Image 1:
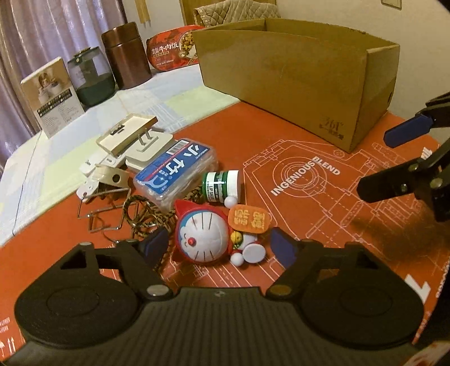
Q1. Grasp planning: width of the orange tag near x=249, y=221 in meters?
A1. 0.020 m

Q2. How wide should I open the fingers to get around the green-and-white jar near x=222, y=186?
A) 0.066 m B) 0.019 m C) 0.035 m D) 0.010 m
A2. C

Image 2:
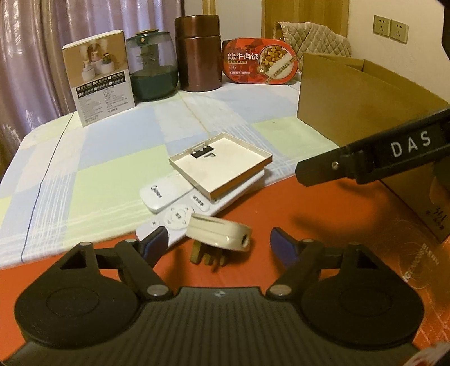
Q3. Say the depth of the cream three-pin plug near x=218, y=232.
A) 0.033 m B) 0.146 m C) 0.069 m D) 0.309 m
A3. B

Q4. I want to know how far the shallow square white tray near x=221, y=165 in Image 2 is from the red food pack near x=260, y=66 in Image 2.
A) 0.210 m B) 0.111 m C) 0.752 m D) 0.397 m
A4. D

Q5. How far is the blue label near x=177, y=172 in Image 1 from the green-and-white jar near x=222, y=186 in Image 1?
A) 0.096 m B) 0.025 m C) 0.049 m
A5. C

